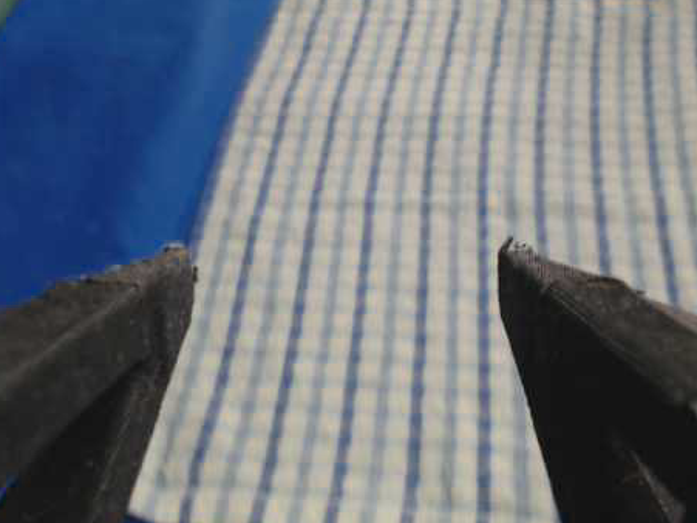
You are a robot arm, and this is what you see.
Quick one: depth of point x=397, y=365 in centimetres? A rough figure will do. 40 cm
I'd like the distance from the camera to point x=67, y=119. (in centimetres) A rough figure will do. 53 cm
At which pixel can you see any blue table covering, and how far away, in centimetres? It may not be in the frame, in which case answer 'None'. x=90, y=118, 53 cm
